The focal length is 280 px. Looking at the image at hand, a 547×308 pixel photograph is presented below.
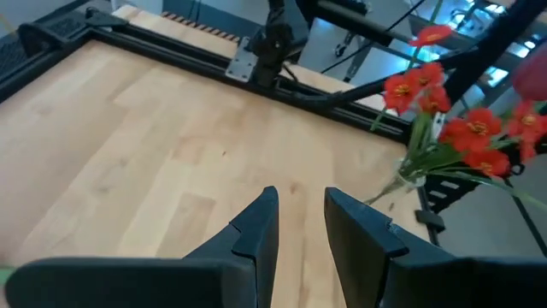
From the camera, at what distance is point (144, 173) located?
0.407 m

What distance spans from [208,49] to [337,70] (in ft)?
6.124

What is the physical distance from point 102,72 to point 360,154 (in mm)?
528

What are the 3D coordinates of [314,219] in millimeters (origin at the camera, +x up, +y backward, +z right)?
(-99, -441, 62)

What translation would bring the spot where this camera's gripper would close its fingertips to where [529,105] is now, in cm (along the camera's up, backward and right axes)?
(6.2, -11.7, 20.0)

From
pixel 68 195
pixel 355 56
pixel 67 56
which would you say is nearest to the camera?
pixel 68 195

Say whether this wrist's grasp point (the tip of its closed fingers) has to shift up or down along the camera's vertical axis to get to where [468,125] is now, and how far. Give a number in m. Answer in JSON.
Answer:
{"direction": "up", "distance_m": 0.048}

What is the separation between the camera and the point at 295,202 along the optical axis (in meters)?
0.451

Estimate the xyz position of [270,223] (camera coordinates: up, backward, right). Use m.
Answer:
(-0.019, -0.078, -0.001)

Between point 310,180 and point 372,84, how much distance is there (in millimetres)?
243

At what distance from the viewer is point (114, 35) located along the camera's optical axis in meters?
0.570

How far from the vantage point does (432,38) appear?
0.263 metres

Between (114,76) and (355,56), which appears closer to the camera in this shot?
(114,76)

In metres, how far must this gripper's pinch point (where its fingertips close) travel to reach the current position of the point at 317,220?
0.345

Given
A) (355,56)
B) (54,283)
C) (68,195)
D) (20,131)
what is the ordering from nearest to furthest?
(54,283), (68,195), (20,131), (355,56)

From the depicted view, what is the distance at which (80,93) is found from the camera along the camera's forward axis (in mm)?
468

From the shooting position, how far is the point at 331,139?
0.580 m

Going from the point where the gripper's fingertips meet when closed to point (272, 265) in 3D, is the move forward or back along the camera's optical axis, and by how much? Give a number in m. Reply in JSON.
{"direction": "back", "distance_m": 0.025}

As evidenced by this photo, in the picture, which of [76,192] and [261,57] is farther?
[261,57]

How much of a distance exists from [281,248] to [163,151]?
9.35 inches

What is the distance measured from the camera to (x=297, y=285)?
0.365 metres

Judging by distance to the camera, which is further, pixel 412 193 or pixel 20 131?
pixel 412 193

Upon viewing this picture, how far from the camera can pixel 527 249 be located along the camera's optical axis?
182.4cm

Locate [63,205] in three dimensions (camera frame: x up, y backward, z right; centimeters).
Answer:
(-6.1, -34.5, -26.7)

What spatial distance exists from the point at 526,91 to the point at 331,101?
0.388m

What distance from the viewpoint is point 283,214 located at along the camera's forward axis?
0.430 meters

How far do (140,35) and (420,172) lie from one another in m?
0.611
